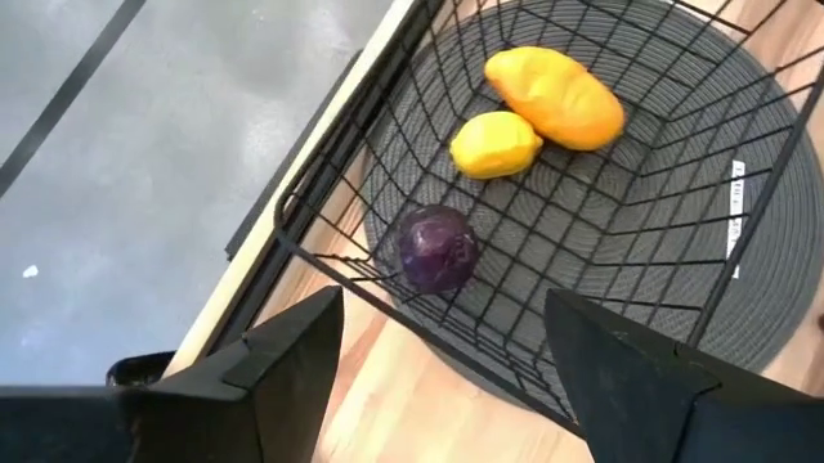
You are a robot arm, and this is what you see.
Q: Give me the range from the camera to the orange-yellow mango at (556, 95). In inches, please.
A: The orange-yellow mango at (556, 95) sits about 12.3 inches away.
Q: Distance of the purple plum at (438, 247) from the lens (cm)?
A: Depth: 28.7 centimetres.
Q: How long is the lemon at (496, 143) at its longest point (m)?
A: Roughly 0.069 metres at its longest.
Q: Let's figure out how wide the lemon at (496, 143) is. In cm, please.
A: About 4.9 centimetres.
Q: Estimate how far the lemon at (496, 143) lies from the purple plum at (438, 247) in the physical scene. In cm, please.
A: Straight line: 9.3 centimetres.
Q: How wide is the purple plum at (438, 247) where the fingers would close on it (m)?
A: I'd put it at 0.058 metres.
